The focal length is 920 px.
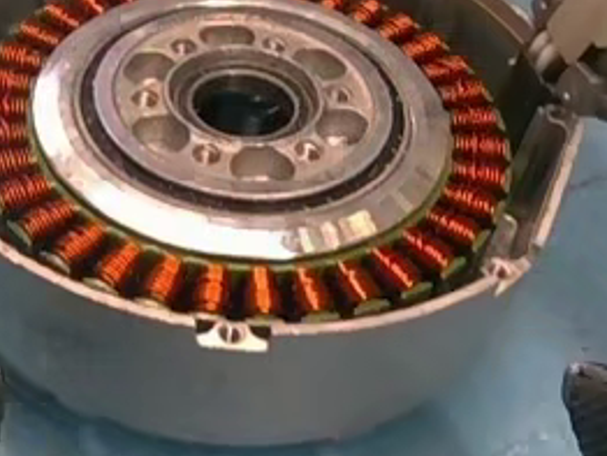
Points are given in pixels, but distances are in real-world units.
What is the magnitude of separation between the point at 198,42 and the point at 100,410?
6.1 cm

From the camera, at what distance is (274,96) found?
0.145 meters

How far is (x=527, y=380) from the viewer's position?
0.475 feet

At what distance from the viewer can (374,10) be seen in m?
0.159

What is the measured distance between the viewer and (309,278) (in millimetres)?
119

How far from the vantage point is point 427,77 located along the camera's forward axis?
15.0 cm

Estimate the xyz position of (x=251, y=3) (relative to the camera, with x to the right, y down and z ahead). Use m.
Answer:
(-0.009, -0.037, 0.155)

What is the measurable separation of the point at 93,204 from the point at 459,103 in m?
0.060

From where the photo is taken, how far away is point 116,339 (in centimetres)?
10.5

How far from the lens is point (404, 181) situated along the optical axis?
0.132 m

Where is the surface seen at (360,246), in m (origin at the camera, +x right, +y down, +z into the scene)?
(0.007, 0.003, 0.125)

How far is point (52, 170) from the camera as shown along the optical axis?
126mm

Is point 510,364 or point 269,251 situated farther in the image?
point 510,364

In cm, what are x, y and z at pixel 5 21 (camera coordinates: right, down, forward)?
(-5.0, -3.4, 15.0)

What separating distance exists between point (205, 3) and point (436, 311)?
0.238 feet

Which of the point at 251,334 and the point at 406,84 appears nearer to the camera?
the point at 251,334

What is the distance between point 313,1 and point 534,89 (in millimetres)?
44

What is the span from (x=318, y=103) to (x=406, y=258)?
2.9cm

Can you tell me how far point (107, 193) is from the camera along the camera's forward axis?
0.403ft

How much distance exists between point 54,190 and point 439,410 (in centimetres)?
6.6

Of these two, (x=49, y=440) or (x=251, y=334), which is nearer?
(x=251, y=334)
